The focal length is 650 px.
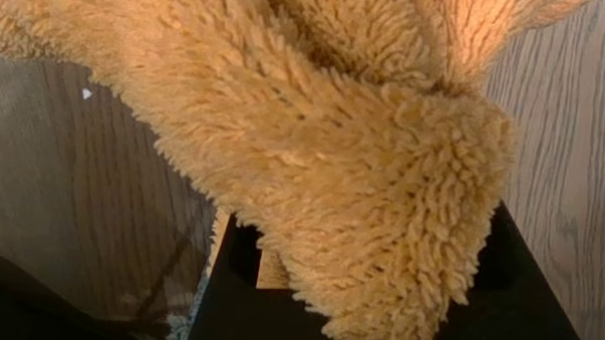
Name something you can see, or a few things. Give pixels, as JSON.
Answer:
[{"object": "cloth", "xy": [268, 47]}]

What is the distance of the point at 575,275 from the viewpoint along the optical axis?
539 mm

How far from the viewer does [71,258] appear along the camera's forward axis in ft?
1.759

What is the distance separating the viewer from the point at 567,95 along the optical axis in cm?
45.5

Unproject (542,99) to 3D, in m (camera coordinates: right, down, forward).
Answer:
(0.171, -0.051, 0.457)

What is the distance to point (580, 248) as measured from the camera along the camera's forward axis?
0.525m

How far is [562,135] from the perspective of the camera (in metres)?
0.472

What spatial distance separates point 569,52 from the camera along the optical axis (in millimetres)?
438

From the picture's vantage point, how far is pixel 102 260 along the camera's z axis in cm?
53.6

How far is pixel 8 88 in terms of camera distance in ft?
1.516
